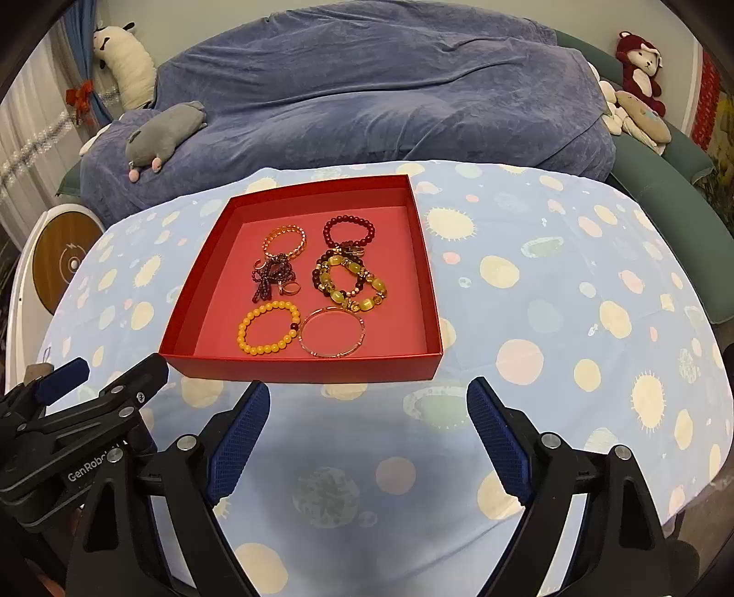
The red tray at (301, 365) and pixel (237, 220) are 26.6 cm apart.
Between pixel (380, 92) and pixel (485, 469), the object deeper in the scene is pixel (380, 92).
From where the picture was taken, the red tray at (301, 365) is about 20.1 cm away.
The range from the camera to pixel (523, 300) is 26.3 cm.
